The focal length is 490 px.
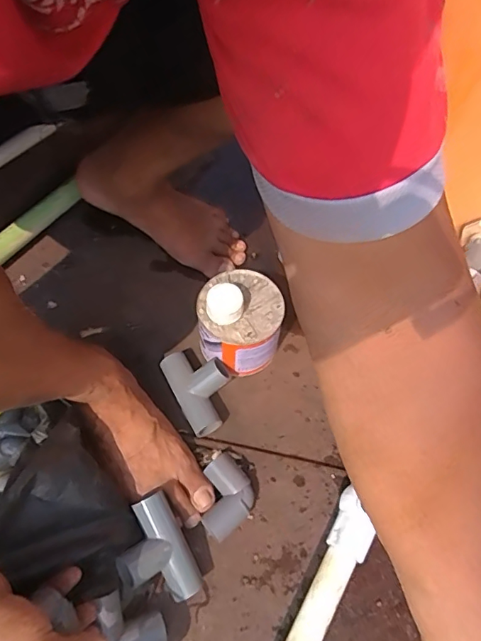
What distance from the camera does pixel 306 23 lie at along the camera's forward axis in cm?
17.1

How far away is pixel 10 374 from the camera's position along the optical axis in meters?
0.35

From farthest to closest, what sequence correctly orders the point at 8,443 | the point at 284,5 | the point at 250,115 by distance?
the point at 8,443 > the point at 250,115 > the point at 284,5

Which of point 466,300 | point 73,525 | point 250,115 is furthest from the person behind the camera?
point 73,525

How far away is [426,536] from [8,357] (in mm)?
294

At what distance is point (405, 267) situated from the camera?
235 mm

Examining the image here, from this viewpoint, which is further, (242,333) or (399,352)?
(242,333)

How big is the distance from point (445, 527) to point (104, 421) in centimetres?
35.3

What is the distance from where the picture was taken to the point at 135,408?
520mm

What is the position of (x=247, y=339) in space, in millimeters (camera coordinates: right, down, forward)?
(8, 22, 544)

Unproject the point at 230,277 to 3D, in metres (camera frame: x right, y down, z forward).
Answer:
(-0.012, -0.052, 0.587)

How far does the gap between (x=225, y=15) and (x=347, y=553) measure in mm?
413

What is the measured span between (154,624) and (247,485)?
6.09 inches

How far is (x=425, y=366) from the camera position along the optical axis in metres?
0.26

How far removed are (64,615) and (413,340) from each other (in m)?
0.36

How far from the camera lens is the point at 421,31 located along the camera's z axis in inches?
7.47

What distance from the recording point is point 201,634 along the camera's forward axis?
0.48m

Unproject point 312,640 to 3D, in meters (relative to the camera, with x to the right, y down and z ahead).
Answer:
(0.059, 0.264, 0.403)

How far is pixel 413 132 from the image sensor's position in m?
0.20

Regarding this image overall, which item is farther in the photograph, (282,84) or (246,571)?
(246,571)

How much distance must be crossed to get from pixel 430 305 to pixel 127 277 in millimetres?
516

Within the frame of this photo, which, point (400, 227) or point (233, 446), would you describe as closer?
point (400, 227)

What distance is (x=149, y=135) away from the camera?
56.5 cm
